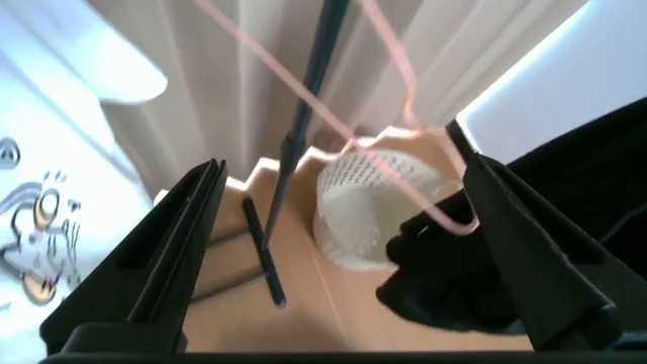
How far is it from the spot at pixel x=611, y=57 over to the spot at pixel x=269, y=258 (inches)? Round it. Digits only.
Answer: 49
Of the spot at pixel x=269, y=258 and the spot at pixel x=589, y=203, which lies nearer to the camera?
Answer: spot at pixel x=589, y=203
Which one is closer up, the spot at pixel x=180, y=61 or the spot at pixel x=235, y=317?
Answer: spot at pixel x=180, y=61
